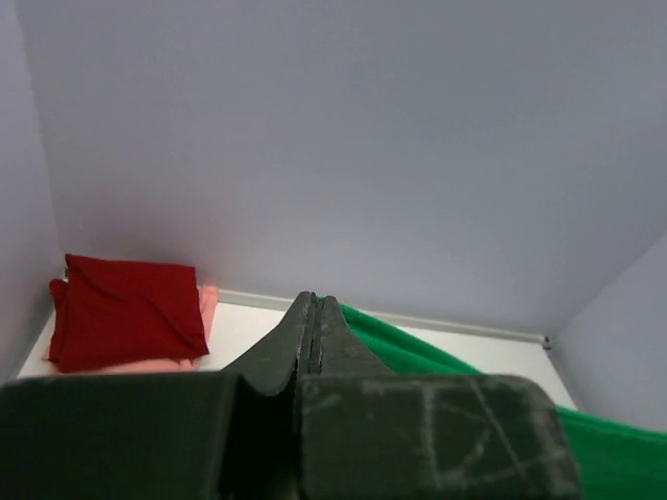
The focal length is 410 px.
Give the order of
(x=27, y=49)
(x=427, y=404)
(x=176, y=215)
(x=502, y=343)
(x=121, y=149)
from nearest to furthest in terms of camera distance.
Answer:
(x=427, y=404) → (x=27, y=49) → (x=121, y=149) → (x=176, y=215) → (x=502, y=343)

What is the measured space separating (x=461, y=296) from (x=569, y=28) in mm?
560

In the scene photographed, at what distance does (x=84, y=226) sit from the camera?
2.416ft

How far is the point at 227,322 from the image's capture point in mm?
806

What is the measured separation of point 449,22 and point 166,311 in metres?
0.63

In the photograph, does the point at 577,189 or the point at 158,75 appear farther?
the point at 577,189

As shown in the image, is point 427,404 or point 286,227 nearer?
point 427,404

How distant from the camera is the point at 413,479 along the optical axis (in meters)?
0.03

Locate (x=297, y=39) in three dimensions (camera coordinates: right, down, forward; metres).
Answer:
(-0.054, -0.298, 0.557)

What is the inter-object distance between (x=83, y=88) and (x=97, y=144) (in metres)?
0.09

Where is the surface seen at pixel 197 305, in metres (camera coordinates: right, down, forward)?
(-0.255, 0.091, 0.747)

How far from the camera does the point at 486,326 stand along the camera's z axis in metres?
1.03

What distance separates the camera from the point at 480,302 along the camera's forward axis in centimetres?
96.5

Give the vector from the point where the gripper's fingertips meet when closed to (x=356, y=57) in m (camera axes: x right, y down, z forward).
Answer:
(0.035, -0.299, 0.429)

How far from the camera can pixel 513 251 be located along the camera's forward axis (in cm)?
86.1

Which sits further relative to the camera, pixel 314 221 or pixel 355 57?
pixel 314 221

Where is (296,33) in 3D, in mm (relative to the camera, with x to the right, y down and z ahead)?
(-54, -303, 552)

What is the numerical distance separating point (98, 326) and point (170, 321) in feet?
0.35

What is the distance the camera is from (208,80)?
0.58 metres

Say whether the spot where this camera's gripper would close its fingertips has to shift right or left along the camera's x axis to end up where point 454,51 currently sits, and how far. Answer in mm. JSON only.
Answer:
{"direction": "right", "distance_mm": 176}

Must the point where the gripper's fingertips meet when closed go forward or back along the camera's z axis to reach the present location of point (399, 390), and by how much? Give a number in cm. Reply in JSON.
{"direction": "back", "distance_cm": 11.5}

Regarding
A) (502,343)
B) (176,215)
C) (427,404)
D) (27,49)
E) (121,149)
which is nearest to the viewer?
(427,404)

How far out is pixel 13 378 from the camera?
61.4 cm

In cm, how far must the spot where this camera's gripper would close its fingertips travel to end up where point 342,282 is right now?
73.7

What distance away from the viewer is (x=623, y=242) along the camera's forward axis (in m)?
0.87

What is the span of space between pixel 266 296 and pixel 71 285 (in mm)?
363

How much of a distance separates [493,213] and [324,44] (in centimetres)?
44.4
